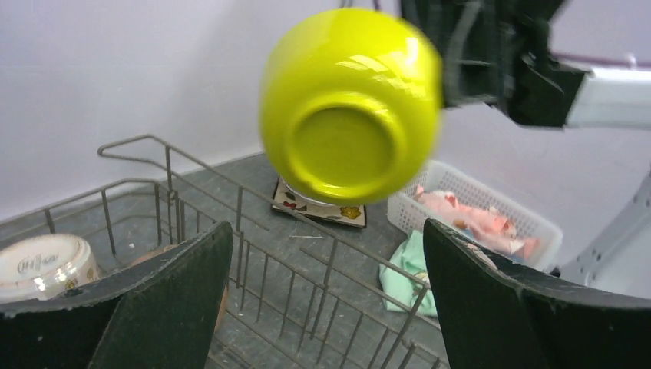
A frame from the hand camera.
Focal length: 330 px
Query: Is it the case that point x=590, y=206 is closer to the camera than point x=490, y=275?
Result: no
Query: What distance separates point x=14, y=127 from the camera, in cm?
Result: 50.7 centimetres
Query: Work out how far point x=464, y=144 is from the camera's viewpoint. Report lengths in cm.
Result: 83.8 centimetres
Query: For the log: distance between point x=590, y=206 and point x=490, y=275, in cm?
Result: 81.1 centimetres
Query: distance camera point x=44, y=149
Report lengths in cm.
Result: 55.0 centimetres
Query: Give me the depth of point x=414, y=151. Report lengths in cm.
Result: 16.2 centimetres
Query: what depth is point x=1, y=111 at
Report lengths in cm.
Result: 48.7 centimetres
